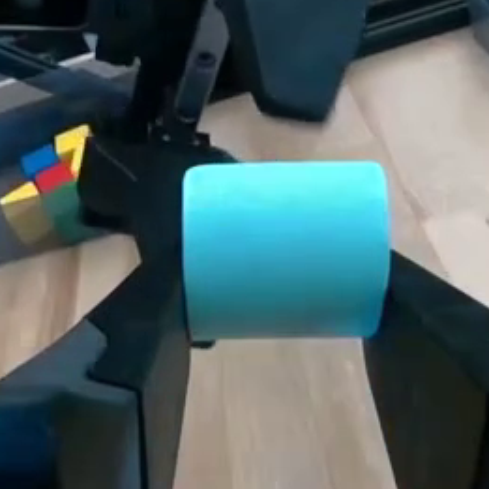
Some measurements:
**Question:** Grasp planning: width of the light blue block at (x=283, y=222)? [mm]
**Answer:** 29 mm.

